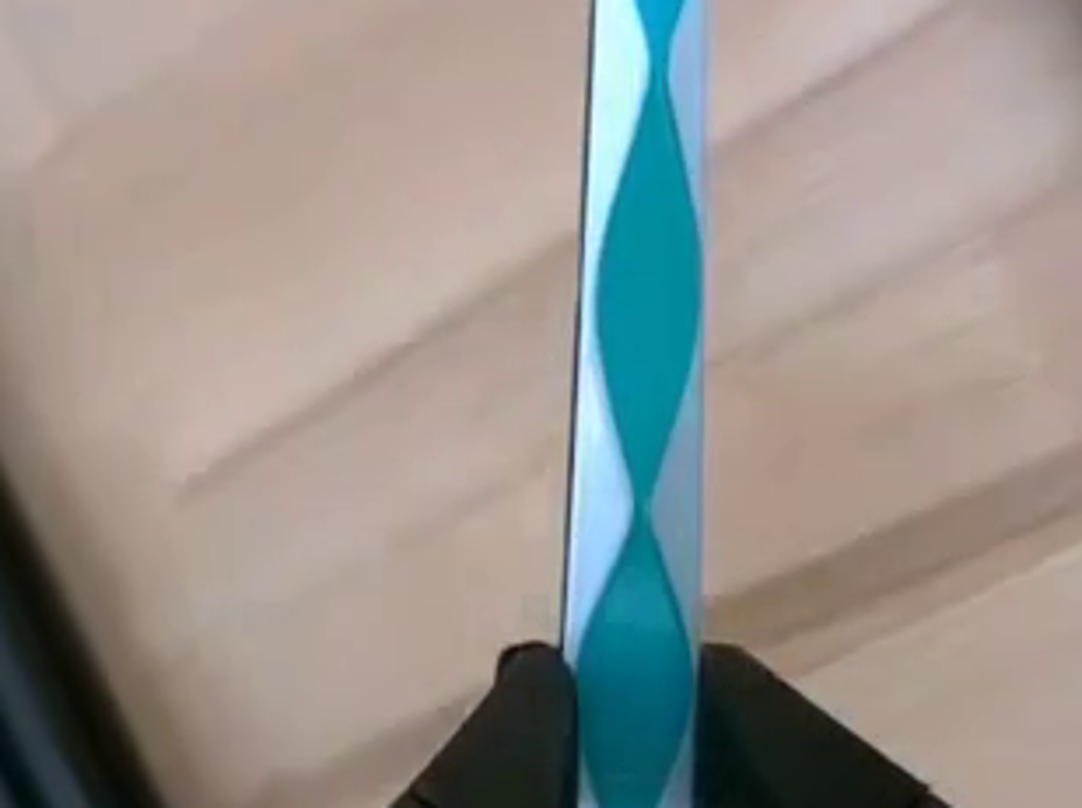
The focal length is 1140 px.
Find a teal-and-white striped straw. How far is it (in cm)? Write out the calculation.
Position in the image: (632, 323)
Opposite edges: (574, 431), (703, 434)
Size in the image = √((703 − 574)² + (434 − 431)²) = 129 px
Physical size ≈ 1.1 cm
Depth = focal length × physical size ÷ size in the image = 1140 × 1.1 ÷ 129 = 9.7 cm
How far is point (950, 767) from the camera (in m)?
0.174
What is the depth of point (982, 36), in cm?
17.2
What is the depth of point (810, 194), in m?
0.178
